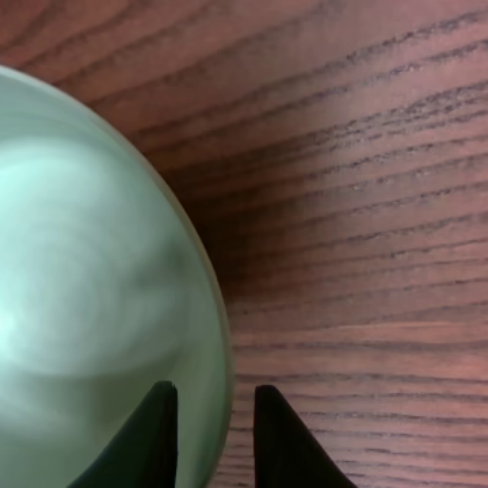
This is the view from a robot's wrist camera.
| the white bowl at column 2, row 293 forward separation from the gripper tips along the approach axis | 1.5 inches |
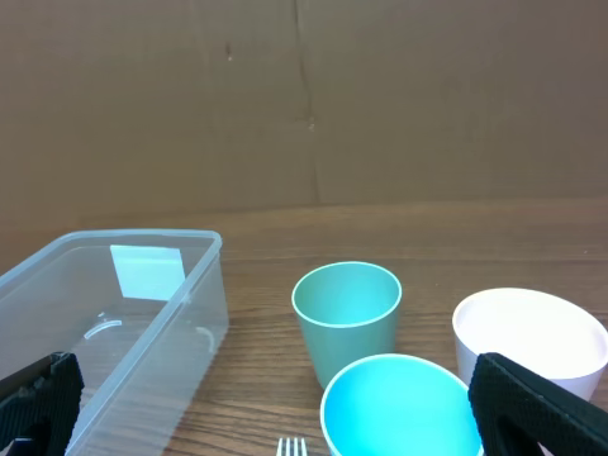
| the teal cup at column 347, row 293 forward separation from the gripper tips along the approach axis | 8.1 inches |
